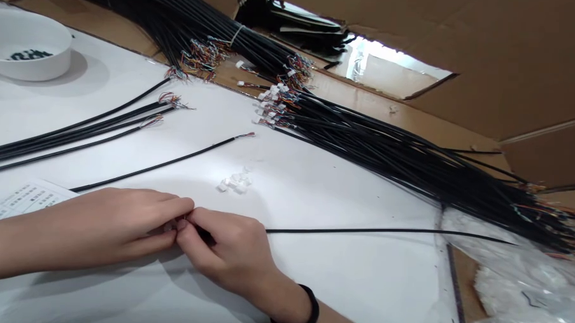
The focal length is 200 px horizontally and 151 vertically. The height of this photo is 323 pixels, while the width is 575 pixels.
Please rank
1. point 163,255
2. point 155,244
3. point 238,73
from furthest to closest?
point 238,73, point 163,255, point 155,244

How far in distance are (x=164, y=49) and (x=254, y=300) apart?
1.417ft

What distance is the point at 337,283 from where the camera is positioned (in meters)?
0.246

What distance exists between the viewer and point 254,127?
312 mm

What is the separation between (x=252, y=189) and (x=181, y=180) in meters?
0.089

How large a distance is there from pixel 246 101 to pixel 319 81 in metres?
0.186

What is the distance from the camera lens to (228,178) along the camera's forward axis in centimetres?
24.3

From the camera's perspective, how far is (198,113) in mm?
273

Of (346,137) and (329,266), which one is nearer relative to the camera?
(329,266)

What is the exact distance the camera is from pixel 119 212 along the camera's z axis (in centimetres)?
10.1

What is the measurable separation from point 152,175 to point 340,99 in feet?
1.314

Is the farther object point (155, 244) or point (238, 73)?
point (238, 73)

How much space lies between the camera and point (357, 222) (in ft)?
1.031

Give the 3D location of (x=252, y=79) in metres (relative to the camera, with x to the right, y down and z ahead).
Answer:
(-0.061, -0.184, 0.366)

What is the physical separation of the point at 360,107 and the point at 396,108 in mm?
86

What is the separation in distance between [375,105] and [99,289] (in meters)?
0.572

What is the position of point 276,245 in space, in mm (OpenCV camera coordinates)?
(-11, 126, 231)

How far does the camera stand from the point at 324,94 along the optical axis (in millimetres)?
452

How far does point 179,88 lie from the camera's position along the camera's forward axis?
0.283 metres

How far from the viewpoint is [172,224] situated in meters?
0.164

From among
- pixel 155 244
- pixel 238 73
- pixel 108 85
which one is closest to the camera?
pixel 155 244

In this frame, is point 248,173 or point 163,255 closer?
point 163,255

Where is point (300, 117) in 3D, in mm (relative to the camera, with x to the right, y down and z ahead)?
(13, -84, 339)
